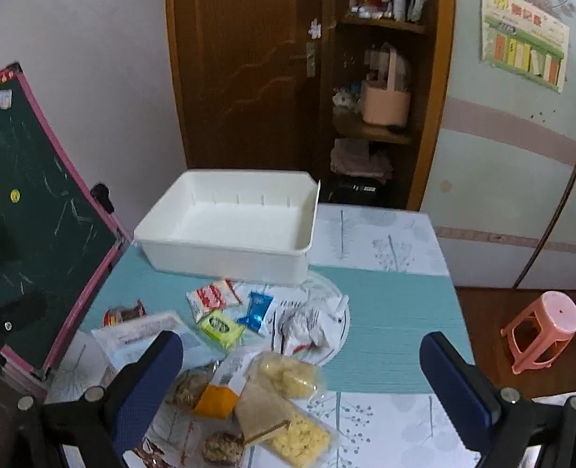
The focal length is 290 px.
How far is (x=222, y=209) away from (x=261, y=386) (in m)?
0.439

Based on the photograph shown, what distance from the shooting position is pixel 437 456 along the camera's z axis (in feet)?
0.765

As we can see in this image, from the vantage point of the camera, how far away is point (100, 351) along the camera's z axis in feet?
1.186

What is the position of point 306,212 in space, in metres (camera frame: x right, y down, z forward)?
(0.039, -0.047, 0.616)

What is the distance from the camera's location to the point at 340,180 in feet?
4.223

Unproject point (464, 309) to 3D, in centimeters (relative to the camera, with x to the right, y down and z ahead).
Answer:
(85.8, 36.0, 116.8)

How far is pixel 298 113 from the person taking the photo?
1486mm

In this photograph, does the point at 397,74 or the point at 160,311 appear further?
the point at 397,74

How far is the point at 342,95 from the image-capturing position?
1.264 metres

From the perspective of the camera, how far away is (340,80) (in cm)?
131.5

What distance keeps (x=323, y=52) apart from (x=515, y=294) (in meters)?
1.658

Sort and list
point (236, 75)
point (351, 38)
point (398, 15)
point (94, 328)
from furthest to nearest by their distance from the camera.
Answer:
1. point (236, 75)
2. point (351, 38)
3. point (398, 15)
4. point (94, 328)

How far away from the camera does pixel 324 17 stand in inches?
43.82

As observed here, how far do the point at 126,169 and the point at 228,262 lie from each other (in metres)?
1.049

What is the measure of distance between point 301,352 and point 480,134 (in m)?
0.932

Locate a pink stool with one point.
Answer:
[543,330]

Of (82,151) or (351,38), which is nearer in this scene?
(82,151)

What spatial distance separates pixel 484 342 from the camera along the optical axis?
3.318 ft
